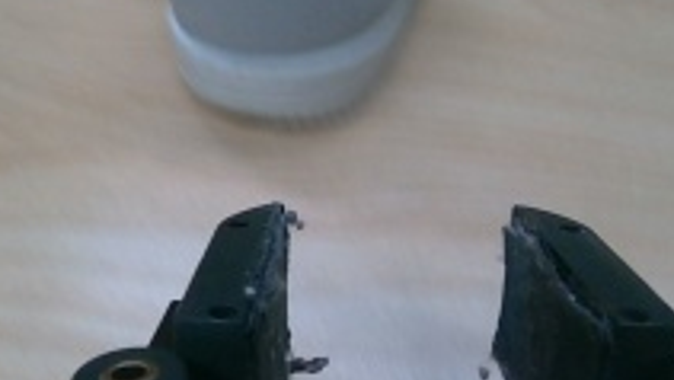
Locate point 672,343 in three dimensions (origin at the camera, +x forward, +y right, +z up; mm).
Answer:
(71, 35, -16)

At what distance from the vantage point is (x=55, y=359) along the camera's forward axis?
143mm

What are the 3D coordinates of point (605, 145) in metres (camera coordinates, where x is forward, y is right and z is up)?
(0.178, 0.069, 0.011)

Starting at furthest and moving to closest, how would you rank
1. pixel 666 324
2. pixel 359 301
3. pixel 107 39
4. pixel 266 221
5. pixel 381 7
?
pixel 107 39
pixel 381 7
pixel 359 301
pixel 266 221
pixel 666 324

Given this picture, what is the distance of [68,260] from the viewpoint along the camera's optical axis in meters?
0.159

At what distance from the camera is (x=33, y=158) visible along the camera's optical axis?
0.179 m

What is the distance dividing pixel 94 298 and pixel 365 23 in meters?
0.090

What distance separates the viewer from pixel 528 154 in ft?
0.580

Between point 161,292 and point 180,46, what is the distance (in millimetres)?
65

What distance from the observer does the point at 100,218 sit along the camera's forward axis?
0.166 meters

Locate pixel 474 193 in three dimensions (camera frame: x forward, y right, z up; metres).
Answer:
(0.169, 0.033, -0.001)

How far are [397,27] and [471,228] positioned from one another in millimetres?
61

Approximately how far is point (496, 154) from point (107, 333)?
0.102 meters

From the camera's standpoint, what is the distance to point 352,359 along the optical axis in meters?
0.142

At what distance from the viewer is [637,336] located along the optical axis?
71 mm

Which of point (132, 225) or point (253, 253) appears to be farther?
point (132, 225)

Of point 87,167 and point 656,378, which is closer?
point 656,378

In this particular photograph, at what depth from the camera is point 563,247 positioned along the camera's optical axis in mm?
89

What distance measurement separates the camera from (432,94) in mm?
191

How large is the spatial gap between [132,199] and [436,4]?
0.110 m

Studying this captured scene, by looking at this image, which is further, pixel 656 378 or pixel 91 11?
pixel 91 11

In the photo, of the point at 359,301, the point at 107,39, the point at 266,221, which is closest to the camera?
the point at 266,221

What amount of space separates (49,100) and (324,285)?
9.7cm
